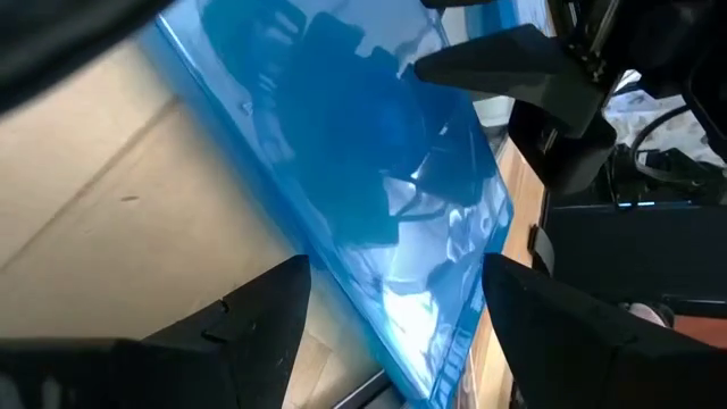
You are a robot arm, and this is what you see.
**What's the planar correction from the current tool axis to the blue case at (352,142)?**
Left: 0.016m, up: 0.030m

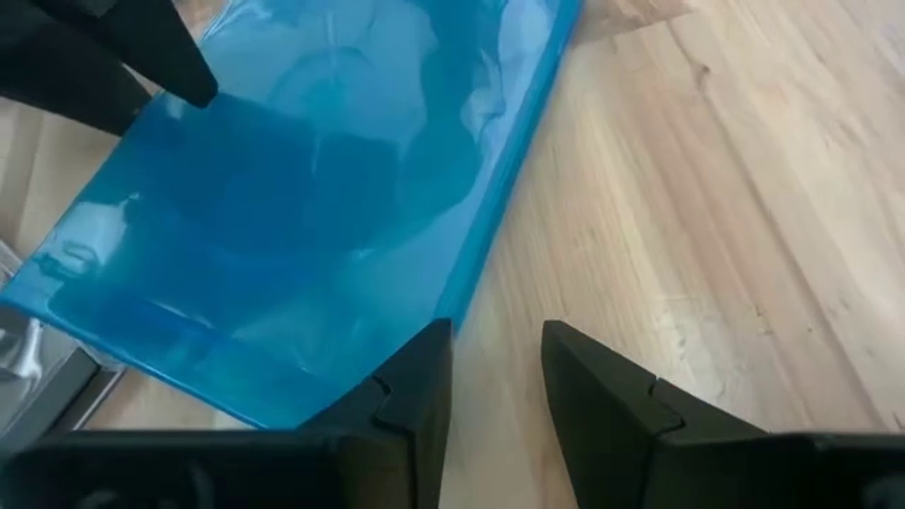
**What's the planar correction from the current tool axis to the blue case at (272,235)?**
Left: 0.068m, up: 0.011m

